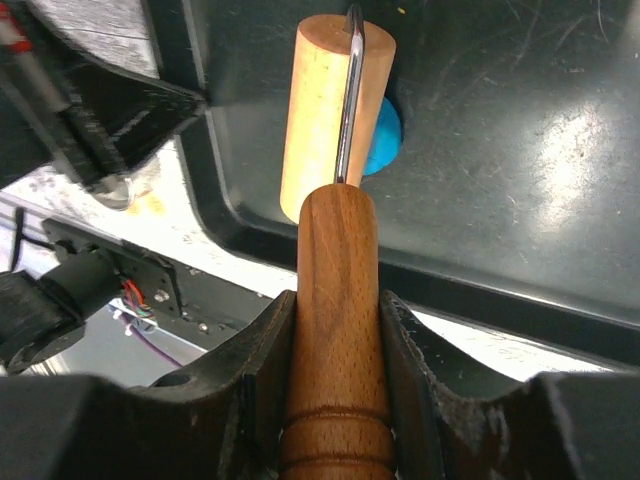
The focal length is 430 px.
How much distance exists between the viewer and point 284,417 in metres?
0.11

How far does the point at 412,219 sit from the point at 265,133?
0.12 m

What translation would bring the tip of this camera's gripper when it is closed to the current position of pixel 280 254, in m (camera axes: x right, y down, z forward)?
(-0.036, -0.009, 0.183)

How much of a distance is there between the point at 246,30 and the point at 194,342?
0.35m

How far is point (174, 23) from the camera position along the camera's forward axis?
0.28m

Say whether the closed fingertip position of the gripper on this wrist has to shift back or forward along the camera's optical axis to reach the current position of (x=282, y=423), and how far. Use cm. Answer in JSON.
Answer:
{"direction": "back", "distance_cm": 4.2}

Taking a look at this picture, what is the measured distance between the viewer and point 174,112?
281mm

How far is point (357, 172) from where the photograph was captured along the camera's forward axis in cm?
20.3

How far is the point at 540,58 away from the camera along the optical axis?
0.640 ft

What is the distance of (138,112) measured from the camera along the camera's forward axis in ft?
0.87

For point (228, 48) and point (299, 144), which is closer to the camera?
point (299, 144)

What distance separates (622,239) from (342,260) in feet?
0.57

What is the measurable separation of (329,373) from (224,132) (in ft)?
0.81

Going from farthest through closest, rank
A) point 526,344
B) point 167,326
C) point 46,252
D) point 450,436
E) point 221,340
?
point 46,252 → point 167,326 → point 221,340 → point 526,344 → point 450,436

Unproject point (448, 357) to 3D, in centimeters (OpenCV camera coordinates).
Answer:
(2.6, 2.3, 8.4)

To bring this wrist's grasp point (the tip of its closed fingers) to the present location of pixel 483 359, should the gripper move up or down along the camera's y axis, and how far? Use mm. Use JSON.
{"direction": "down", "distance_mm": 67}

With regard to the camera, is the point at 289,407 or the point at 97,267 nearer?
the point at 289,407

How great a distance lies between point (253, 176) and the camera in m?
0.32

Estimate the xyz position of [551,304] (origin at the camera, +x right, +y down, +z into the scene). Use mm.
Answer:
(142, 40, 257)

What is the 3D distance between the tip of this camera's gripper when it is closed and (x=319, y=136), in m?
0.07

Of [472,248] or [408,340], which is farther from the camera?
[472,248]

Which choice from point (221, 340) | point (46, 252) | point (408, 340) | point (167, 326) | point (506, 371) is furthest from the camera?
point (46, 252)

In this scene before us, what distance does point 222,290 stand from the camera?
0.42 meters

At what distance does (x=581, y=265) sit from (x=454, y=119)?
10.9cm

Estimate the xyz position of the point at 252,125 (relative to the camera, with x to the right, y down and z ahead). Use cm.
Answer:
(-4.6, -7.8, 29.9)

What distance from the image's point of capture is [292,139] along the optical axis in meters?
0.19

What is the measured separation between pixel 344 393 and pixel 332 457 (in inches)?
0.57
